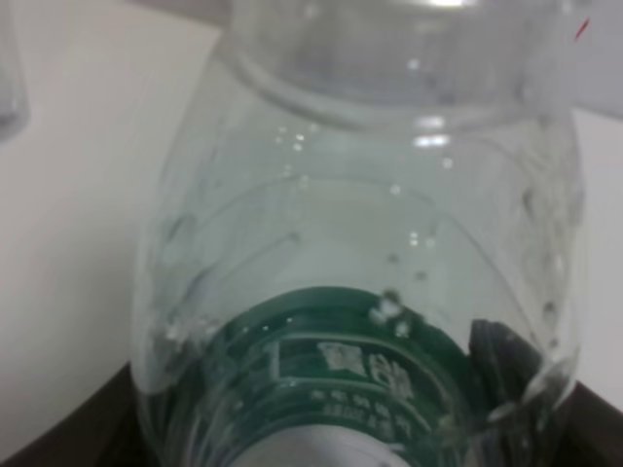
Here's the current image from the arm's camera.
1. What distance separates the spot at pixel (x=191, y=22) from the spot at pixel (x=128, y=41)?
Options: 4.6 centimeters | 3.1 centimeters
4.6 centimeters
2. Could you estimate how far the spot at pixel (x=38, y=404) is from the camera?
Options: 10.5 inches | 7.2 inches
7.2 inches
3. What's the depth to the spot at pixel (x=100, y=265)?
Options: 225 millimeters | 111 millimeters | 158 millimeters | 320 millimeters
225 millimeters
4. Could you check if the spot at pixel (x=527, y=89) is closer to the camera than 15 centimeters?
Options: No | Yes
No
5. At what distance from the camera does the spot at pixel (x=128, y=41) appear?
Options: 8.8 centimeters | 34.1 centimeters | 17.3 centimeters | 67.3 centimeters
34.1 centimeters
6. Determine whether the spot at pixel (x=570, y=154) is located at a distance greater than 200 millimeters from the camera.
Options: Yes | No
Yes
